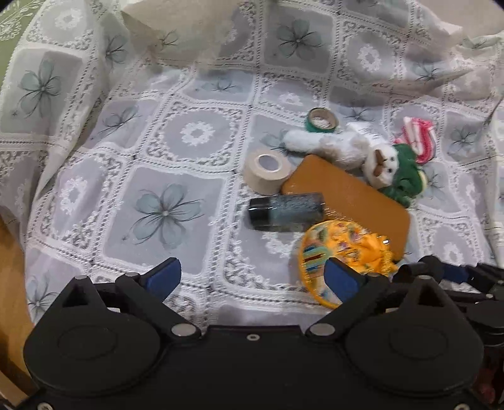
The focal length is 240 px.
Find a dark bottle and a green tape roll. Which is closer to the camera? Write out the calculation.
Dark bottle: at (287, 210), depth ≈ 20.3 cm
Green tape roll: at (322, 120), depth ≈ 33.4 cm
Compare the depths: 20.3 < 33.4
Answer: dark bottle
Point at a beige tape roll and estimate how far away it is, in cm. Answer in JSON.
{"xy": [266, 169], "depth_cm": 24.0}
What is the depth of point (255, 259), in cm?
20.5
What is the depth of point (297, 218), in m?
0.204
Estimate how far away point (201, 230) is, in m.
0.213
